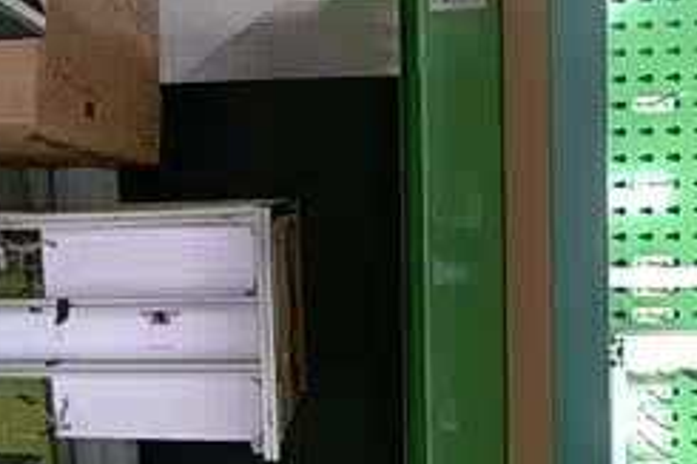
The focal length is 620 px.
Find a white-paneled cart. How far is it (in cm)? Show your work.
Position in the image: (132, 303)
Endpoints: (105, 214), (105, 436)
Size in pixels = 436 − 214 = 222 px
Real size ≈ 32.9 cm
Depth = focal length × real size ÷ size in pixels = 620 × 32.9 ÷ 222 = 91.9 cm
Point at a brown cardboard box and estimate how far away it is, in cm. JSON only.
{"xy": [46, 101], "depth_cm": 74.8}
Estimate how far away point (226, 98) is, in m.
1.243
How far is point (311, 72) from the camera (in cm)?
131.5
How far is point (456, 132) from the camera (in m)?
0.452
